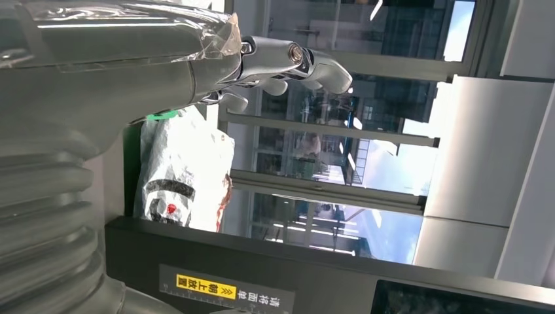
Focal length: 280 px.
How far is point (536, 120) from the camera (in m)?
1.887
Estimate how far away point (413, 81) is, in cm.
211.1
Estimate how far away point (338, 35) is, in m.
2.170
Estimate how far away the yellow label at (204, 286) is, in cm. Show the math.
Real size ≈ 9.3 cm
Edge pixels: (176, 280), (236, 293)
Apparent size = √((236 − 176)² + (293 − 280)²) = 61 px
Depth = focal length × real size / apparent size = 280 × 9.3 / 61 = 42.7 cm
